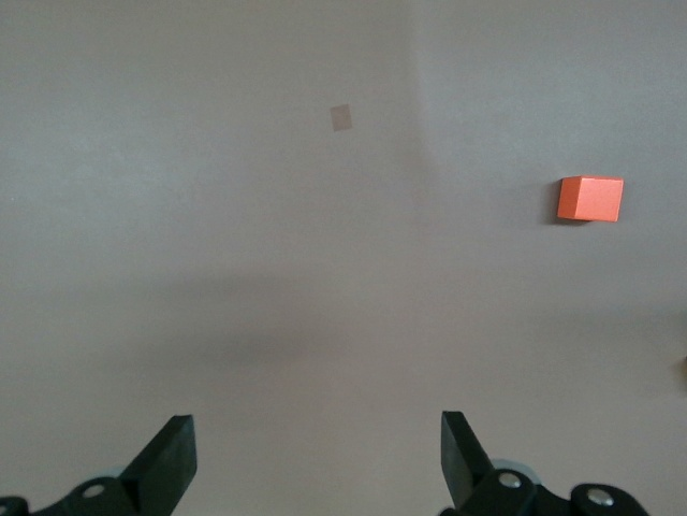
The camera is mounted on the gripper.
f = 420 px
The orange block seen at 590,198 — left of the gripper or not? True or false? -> false
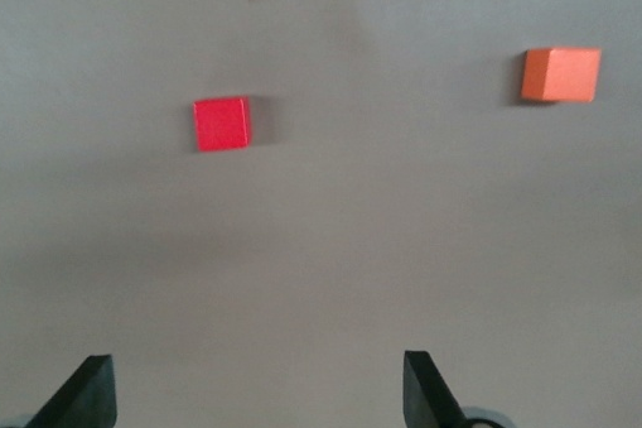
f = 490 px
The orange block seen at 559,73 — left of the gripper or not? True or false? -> false
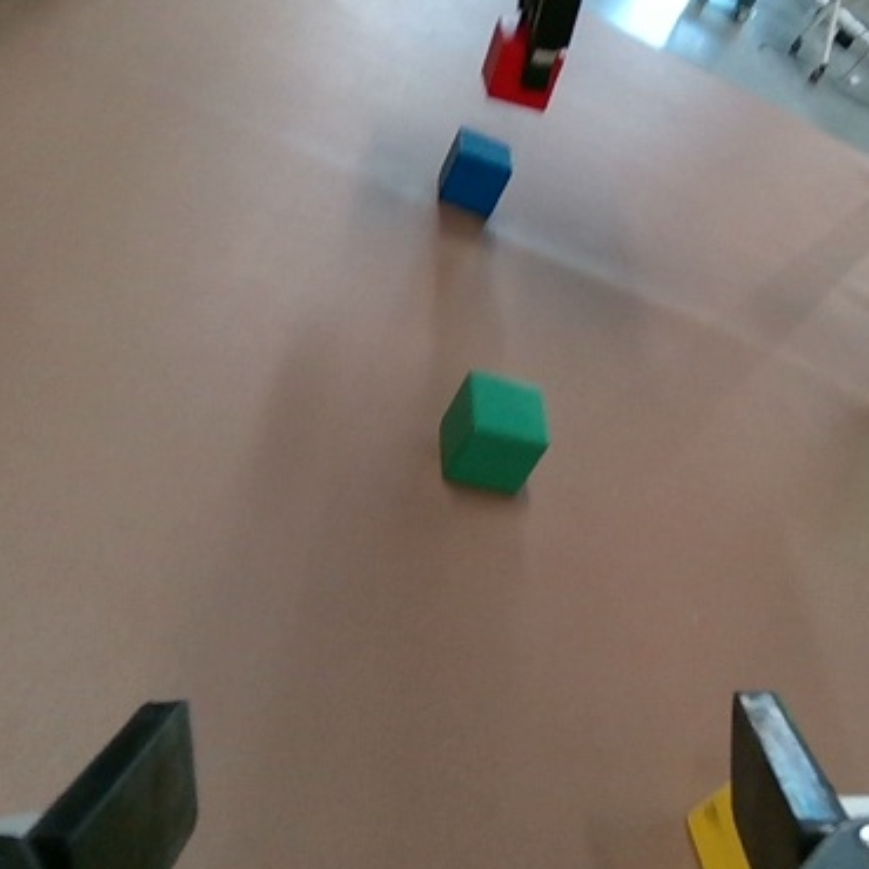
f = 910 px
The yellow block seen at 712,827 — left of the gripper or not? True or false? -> false
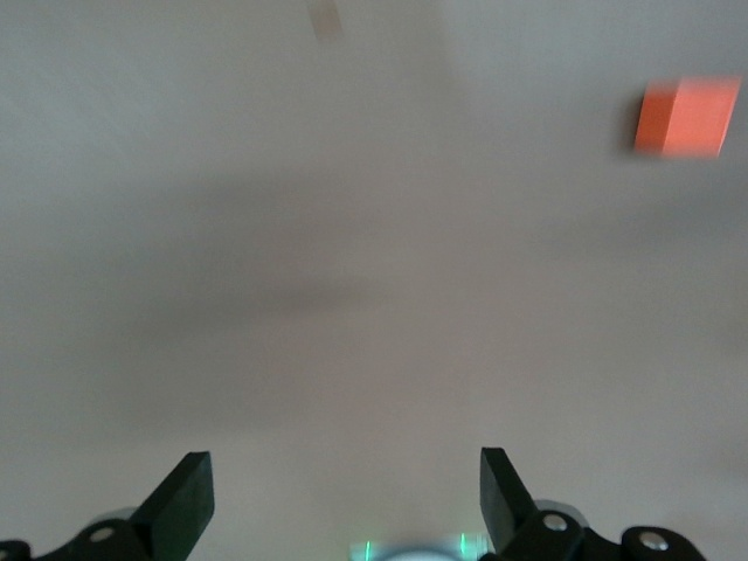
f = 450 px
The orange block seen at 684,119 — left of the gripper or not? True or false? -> false
